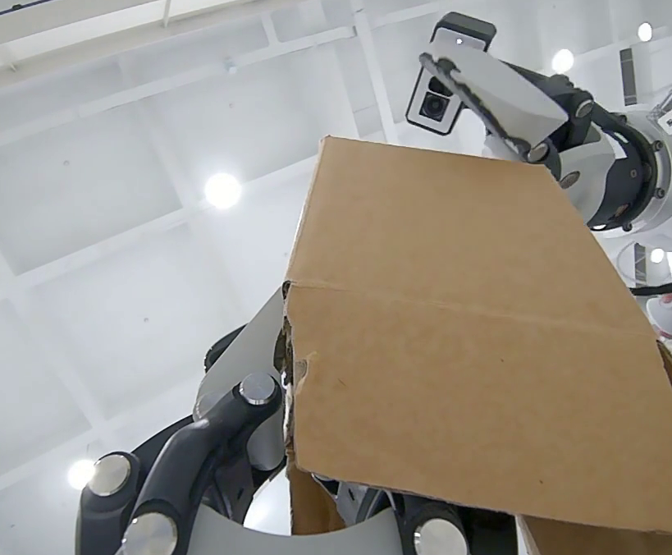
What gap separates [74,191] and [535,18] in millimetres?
4198

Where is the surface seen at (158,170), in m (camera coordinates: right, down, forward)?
(-1.374, -0.809, 2.917)

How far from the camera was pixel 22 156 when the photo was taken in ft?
8.734

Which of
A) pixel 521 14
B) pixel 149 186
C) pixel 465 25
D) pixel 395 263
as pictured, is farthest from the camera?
pixel 521 14

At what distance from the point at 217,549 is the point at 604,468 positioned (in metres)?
0.065

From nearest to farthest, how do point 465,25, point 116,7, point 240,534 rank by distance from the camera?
point 240,534, point 465,25, point 116,7

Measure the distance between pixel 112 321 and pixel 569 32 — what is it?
4.897m

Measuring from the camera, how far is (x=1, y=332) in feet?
10.104

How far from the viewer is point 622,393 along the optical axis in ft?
0.245

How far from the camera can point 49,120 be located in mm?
2615

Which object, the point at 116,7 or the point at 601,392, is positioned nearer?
the point at 601,392

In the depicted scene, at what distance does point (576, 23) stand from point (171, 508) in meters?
4.888

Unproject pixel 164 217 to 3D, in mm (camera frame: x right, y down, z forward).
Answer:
(-1374, -462, 3026)

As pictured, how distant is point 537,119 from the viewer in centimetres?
16.9

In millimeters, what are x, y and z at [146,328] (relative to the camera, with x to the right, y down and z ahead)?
(-1648, 439, 3300)

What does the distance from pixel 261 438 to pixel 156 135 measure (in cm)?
322.2

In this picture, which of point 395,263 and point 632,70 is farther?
point 632,70

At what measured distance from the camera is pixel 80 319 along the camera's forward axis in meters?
3.145

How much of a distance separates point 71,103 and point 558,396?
3426 millimetres

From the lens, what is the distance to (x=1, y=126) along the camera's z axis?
2558 millimetres

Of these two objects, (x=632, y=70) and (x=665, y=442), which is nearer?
(x=665, y=442)

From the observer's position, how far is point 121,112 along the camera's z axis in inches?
107.58

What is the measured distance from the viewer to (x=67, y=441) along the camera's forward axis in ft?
11.527
